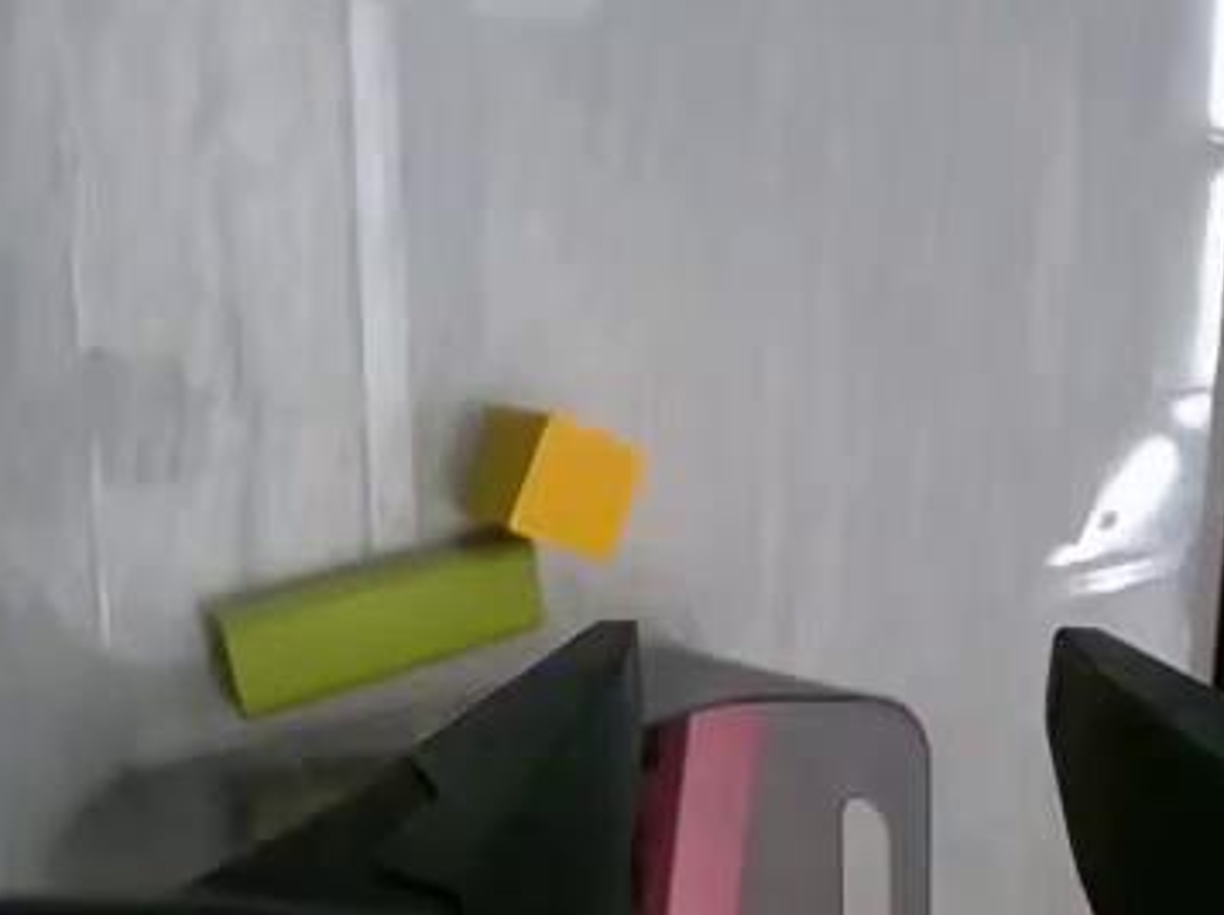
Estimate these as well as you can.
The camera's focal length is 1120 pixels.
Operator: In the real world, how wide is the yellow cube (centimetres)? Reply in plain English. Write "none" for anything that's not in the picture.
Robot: Maybe 3.2 centimetres.
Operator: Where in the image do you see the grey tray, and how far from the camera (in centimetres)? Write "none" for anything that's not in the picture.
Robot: (810, 779), 36.8 centimetres
